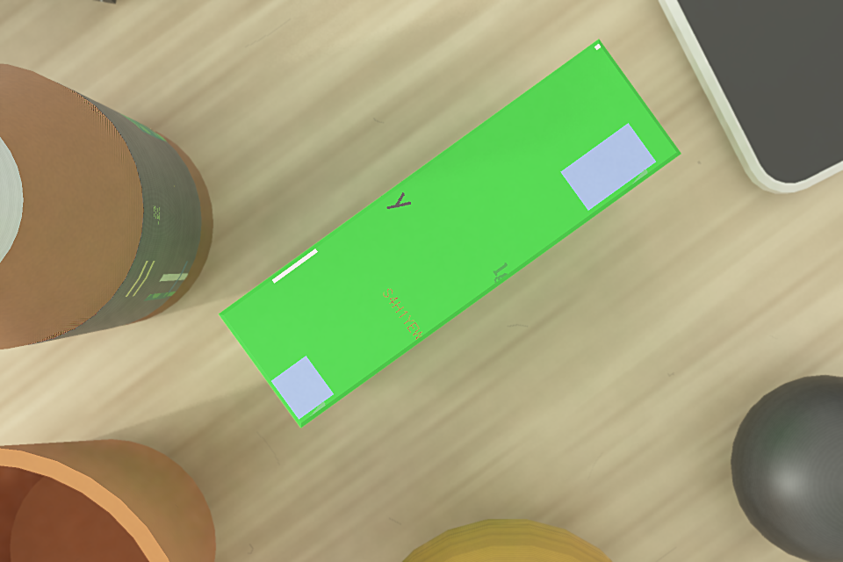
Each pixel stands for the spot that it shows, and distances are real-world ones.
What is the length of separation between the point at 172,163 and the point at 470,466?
0.102m

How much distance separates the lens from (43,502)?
27.2 centimetres

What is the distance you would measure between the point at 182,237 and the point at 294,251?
4.0 cm

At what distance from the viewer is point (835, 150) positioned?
26.6cm

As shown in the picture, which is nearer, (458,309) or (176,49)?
(458,309)

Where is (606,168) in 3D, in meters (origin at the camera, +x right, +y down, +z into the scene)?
(0.034, -0.020, 0.203)

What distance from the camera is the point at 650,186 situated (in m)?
0.274

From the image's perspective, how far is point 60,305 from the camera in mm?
191

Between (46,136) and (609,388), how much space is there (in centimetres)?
15.0

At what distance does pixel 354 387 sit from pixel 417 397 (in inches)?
2.84

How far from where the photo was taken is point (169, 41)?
0.274 meters

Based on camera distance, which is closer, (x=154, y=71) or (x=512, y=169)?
(x=512, y=169)

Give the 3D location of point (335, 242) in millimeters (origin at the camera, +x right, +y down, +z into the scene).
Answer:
(-16, -7, 204)

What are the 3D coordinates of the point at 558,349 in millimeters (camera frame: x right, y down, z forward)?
(34, 17, 275)

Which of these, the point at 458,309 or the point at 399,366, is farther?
the point at 399,366

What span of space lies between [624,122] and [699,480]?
111 millimetres

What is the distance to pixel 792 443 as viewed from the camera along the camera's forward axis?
0.239m

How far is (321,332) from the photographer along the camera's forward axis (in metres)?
0.204

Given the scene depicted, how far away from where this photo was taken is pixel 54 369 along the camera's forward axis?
0.276 meters

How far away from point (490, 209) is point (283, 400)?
51mm

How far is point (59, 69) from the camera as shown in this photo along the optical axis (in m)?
0.275
